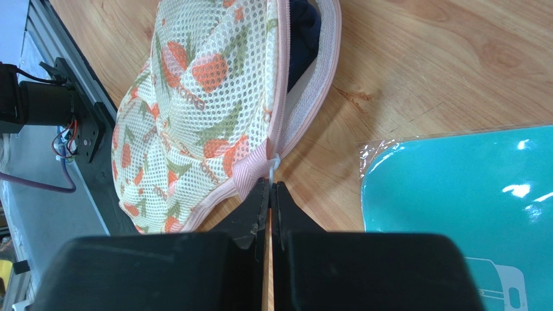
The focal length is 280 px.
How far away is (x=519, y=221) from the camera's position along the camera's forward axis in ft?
0.45

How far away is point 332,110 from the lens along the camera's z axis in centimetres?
19.3

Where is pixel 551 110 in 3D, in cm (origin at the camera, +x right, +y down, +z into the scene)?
(13.0, -2.1, 12.9)

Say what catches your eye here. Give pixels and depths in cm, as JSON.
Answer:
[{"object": "bag", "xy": [201, 104], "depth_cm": 15.8}]

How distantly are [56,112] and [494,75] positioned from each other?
505 millimetres

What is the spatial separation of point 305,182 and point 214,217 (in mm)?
108

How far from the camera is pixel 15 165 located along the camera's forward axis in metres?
0.69

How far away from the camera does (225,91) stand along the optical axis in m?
0.15

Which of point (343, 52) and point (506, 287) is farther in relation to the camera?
point (343, 52)

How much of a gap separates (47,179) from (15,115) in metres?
0.23

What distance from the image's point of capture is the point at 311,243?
3.4cm

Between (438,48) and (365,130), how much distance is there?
0.06 meters

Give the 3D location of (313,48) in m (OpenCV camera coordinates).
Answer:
(0.023, -0.061, 0.158)

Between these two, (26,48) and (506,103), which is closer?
(506,103)

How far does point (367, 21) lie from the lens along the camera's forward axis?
0.18 m

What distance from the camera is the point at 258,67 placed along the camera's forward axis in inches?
5.49

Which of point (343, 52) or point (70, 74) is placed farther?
point (70, 74)

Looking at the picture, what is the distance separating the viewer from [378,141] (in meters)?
0.17
